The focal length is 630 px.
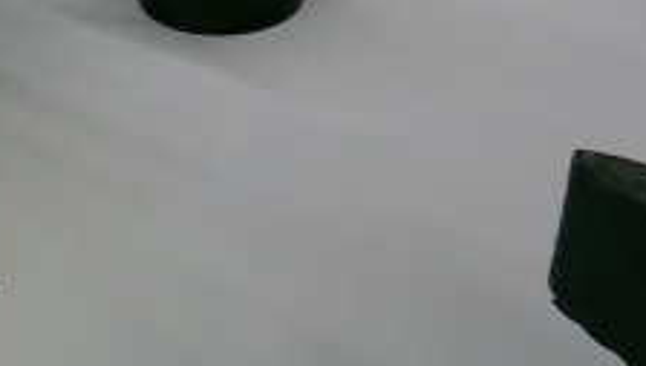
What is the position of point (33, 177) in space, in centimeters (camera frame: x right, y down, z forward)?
(-10.0, -0.2, 20.6)

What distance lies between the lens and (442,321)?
0.600 feet

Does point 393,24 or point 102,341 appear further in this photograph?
point 393,24

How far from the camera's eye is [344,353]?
17.2 centimetres

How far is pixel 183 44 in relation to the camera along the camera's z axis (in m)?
0.27

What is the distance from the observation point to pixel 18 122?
0.739 ft

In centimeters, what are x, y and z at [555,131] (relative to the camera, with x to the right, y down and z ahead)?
(8.4, -2.0, 24.9)

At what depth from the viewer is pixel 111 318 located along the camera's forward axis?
6.71 inches

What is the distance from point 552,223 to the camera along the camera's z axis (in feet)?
0.70

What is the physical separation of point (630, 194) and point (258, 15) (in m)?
0.22

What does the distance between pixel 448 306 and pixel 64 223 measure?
0.389 ft

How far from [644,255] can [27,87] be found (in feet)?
0.75

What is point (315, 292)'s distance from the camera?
185 millimetres

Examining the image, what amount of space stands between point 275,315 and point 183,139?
0.08 metres

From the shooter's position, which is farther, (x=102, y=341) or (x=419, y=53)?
(x=419, y=53)

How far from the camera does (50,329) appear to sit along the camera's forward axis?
16.5 centimetres

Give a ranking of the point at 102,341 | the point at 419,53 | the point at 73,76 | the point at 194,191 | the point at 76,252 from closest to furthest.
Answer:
the point at 102,341
the point at 76,252
the point at 194,191
the point at 73,76
the point at 419,53

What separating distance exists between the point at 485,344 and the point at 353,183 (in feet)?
0.22

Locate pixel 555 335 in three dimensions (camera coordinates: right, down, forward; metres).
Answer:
(0.060, 0.040, 0.184)

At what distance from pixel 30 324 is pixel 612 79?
9.49 inches

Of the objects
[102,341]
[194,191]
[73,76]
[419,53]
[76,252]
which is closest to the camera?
[102,341]

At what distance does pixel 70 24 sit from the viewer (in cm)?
28.0

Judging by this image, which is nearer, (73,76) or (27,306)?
(27,306)
